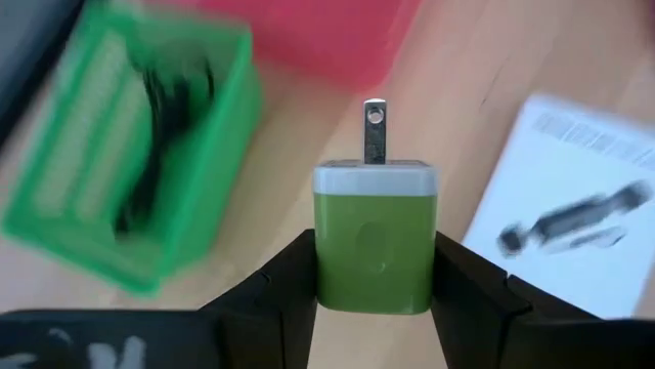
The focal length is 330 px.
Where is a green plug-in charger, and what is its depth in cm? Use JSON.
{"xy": [374, 193], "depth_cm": 8.5}
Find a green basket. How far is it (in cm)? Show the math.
Location: (85, 167)
Edge pixels: (51, 107), (234, 176)
Apparent span = √((234 - 51)² + (176 - 107)²) = 196 px
True span ≈ 11.8 cm
Depth = focal length · true span / apparent span = 330 · 11.8 / 196 = 19.9 cm
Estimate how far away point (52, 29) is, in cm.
27.4
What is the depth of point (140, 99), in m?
0.241
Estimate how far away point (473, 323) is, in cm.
6.9
